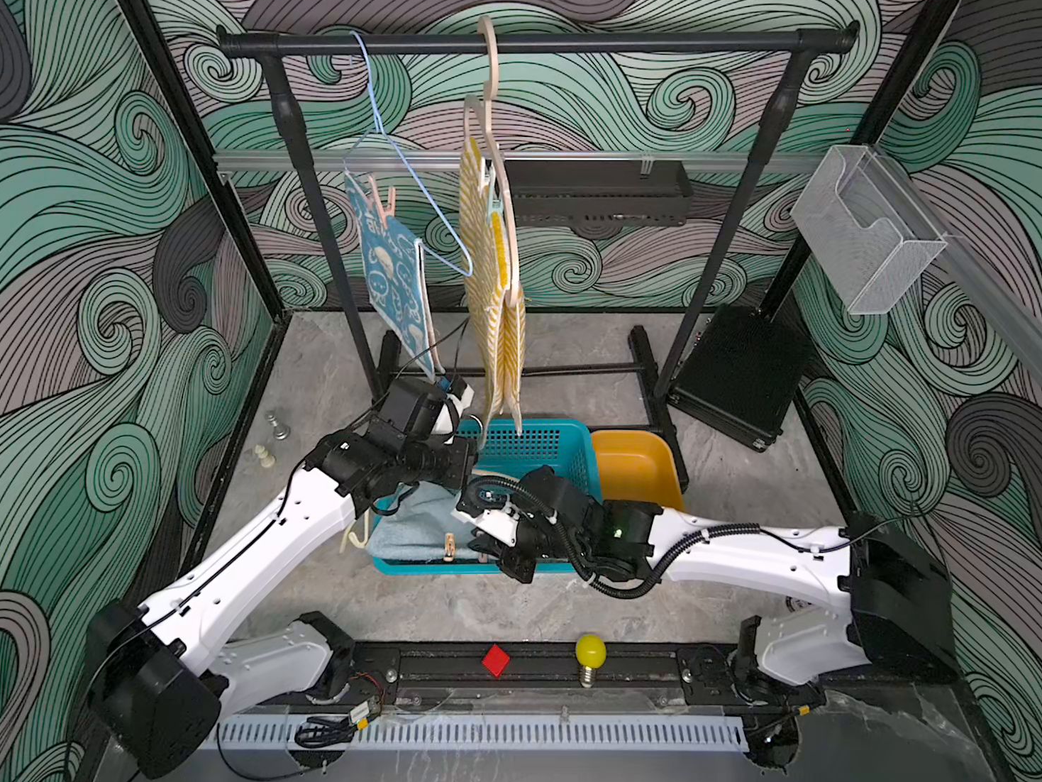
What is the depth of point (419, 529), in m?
0.812
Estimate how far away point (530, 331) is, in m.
1.202
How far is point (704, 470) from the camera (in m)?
0.971
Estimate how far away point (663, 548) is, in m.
0.527
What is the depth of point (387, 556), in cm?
75.4
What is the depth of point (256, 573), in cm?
43.6
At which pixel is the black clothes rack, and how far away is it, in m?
(665, 375), 0.976 m
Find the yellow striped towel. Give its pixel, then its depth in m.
(501, 331), 0.641 m
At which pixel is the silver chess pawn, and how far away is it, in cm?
(281, 432), 100.4 cm
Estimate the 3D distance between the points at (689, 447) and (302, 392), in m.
0.795
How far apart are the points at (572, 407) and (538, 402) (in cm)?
6.9
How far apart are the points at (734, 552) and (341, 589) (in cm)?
62.0
